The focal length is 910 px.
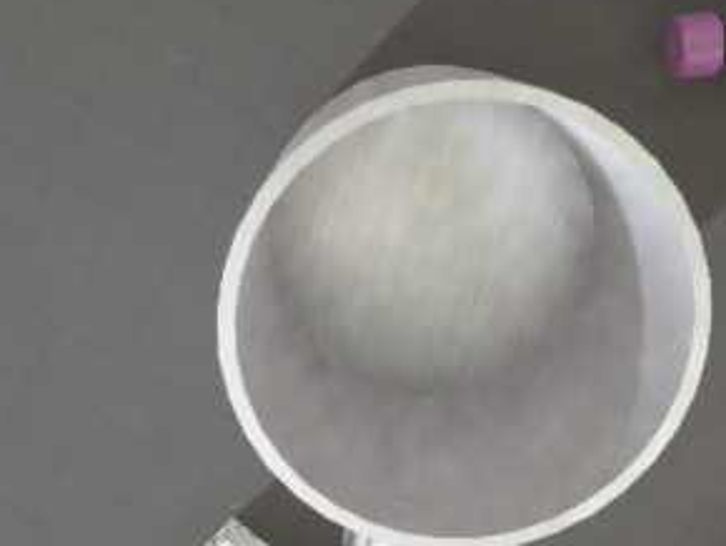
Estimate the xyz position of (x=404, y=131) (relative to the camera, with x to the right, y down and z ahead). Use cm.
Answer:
(1.1, -3.6, 23.2)

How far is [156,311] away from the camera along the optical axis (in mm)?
248

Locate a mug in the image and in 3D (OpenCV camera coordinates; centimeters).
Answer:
[459,316], at (2.6, 1.2, 24.5)

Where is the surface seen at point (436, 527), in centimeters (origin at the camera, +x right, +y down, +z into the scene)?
(1.5, 5.2, 18.2)

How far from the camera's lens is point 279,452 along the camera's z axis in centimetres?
17.5

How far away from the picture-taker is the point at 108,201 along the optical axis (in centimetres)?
24.1

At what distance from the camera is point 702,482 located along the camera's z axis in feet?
0.86

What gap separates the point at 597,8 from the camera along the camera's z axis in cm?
22.9

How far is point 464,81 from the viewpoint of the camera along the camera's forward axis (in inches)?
6.15

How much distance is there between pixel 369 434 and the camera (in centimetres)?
21.8

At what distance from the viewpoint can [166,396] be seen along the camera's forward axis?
25.4cm
